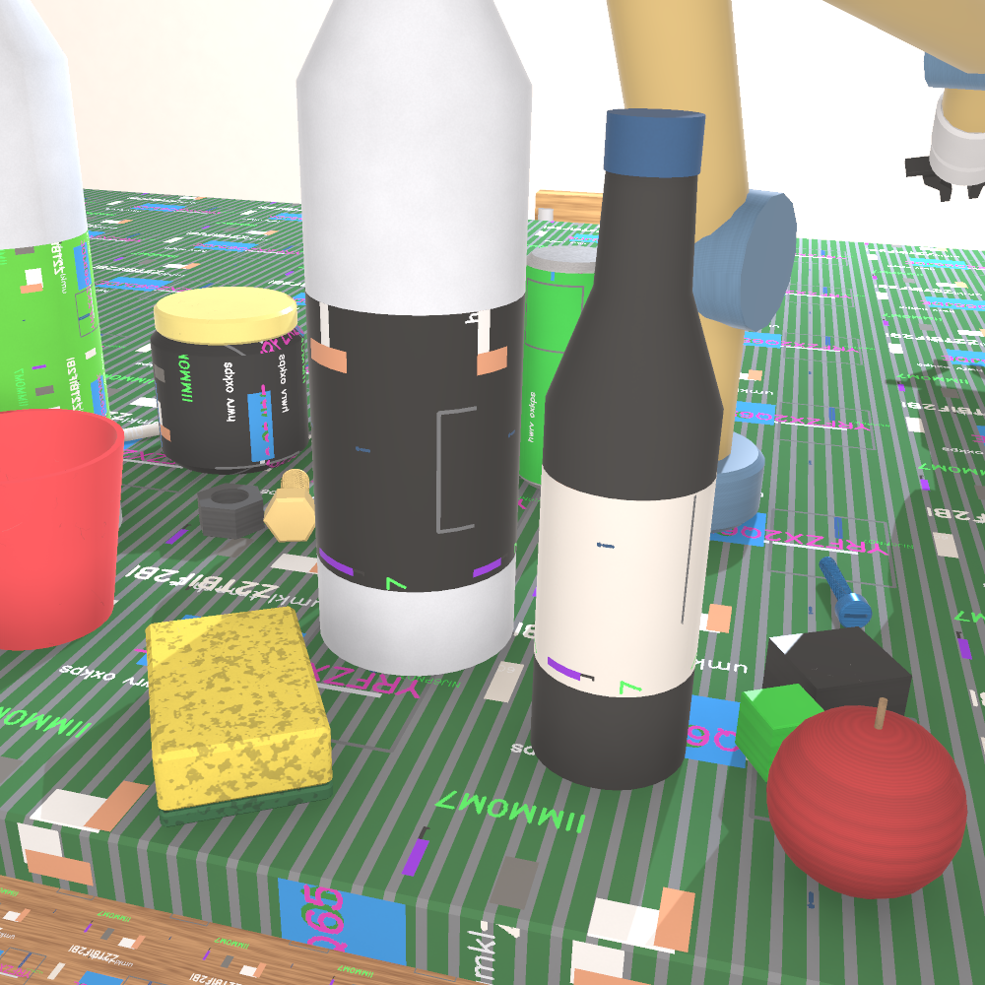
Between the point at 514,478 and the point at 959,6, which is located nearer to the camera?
the point at 514,478

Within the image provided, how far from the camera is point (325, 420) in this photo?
0.446 metres

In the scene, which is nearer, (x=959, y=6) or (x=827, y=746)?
(x=827, y=746)

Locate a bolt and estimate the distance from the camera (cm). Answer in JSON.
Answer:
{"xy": [846, 602], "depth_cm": 51.4}

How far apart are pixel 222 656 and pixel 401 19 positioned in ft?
0.785

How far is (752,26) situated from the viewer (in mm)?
3317

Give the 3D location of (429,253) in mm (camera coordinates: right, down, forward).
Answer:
(-22, -86, 404)

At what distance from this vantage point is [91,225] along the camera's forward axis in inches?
53.70

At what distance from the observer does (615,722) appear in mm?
397

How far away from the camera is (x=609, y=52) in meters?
3.435

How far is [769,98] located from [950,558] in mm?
3106

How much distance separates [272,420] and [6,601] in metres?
0.221

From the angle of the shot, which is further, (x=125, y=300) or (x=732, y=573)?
(x=125, y=300)

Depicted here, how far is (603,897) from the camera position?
359mm

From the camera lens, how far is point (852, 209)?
11.318ft

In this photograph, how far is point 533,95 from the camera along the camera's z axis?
3.534m

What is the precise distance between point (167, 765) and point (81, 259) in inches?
10.68

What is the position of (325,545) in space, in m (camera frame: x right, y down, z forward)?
(-0.070, 0.022, 0.472)
